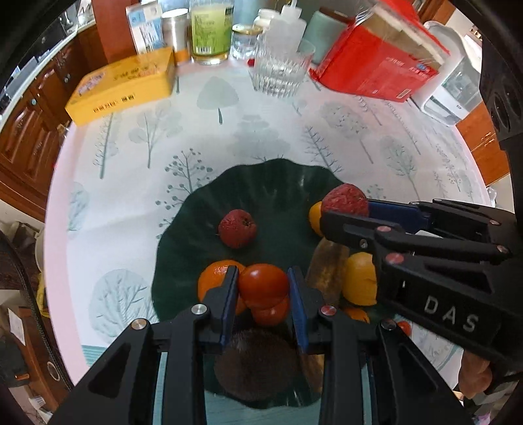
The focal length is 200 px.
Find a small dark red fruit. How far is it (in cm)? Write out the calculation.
Pixel: (236, 229)
Edge pixels: (222, 242), (251, 217)
Size in the image = sqrt((251 - 222)^2 + (242 - 217)^2) = 38 px
Real size ≈ 3.3 cm
Distance = focal length * real size / size in the image = 200 * 3.3 / 38 = 17.4 cm
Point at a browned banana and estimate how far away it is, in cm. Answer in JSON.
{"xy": [327, 271], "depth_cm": 14.6}
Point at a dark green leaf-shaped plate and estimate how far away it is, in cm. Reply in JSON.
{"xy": [278, 189], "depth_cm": 19.5}
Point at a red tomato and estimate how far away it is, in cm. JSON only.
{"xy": [263, 284], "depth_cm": 10.5}
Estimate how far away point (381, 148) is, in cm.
26.6
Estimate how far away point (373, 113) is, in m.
0.294
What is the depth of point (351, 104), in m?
0.288
